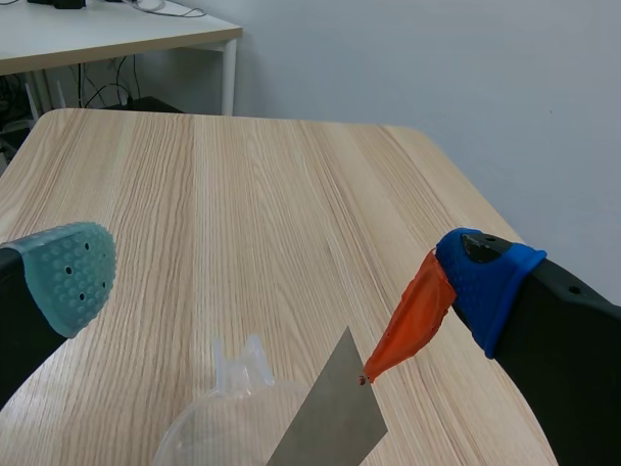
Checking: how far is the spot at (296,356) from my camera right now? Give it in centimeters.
31.8
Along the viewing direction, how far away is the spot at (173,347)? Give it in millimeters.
305
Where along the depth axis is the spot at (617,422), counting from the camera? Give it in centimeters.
6.4
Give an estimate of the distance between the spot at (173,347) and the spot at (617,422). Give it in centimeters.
29.2
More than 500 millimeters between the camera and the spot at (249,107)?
yes
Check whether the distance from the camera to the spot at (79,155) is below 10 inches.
no
